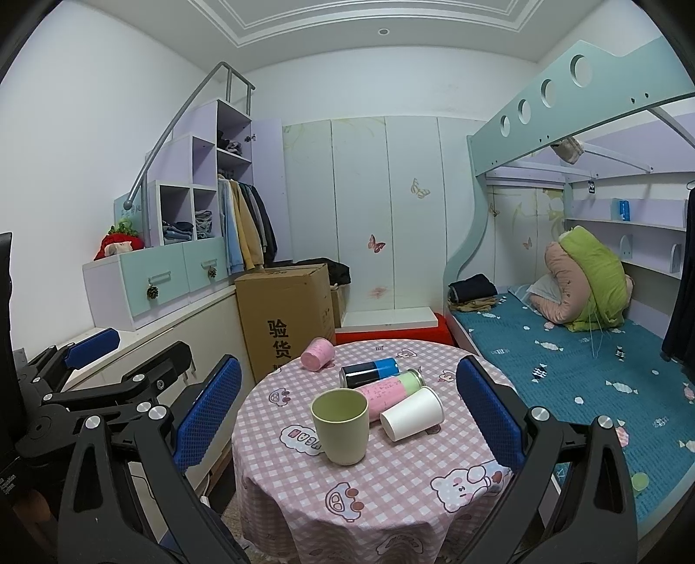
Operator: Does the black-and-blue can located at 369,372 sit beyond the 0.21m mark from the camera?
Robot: yes
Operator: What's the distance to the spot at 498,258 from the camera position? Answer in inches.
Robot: ~69.9in
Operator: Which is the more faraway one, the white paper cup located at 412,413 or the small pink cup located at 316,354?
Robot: the small pink cup
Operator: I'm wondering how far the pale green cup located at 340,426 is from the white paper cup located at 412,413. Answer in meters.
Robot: ~0.125m
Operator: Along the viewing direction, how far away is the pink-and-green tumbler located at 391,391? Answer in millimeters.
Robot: ~416mm
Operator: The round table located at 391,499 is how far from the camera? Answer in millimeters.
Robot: ~256mm
